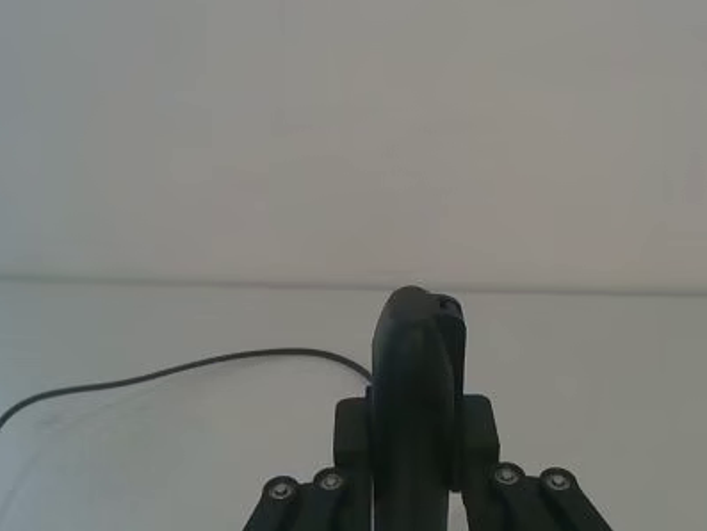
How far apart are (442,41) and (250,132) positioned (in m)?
0.180

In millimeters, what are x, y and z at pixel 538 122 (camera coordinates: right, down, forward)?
(127, -98, 476)

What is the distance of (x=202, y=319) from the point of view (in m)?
0.605

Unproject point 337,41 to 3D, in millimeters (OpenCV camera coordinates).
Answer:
(-11, -157, 499)

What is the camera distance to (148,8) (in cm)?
54.2

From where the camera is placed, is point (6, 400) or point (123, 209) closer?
point (6, 400)

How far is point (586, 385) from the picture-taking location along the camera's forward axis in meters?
0.407

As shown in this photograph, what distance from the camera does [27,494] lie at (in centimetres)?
44.7

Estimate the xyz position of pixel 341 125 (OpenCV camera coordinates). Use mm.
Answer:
(-9, -106, 537)

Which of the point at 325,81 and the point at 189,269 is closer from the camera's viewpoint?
the point at 325,81

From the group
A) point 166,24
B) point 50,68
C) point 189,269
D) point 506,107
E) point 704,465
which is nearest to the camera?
point 704,465

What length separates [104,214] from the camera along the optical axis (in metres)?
0.695

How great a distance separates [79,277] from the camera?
768mm

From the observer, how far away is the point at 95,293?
2.271 feet

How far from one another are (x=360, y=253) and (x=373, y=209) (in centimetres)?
4.9

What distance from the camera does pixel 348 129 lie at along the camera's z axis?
537 millimetres

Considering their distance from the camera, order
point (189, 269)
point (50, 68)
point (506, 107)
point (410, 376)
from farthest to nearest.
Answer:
point (189, 269)
point (50, 68)
point (506, 107)
point (410, 376)

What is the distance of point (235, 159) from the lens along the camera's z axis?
59.4 cm

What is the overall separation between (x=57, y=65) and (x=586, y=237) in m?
0.458

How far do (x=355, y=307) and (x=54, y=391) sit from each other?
0.236 m

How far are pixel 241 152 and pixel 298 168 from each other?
52 millimetres

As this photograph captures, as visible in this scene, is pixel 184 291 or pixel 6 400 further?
pixel 184 291

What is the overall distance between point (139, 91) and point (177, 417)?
0.276 m
